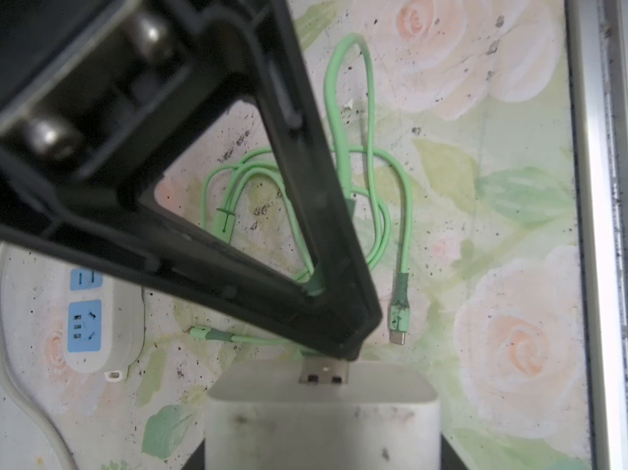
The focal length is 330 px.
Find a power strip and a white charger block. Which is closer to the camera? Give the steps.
Power strip: pixel (105, 300), depth ≈ 23.6 cm
White charger block: pixel (324, 453), depth ≈ 6.7 cm
Depths: 6.7 < 23.6
Answer: white charger block
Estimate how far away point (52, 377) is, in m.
0.288
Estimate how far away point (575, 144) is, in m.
0.176
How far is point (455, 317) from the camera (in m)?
0.185
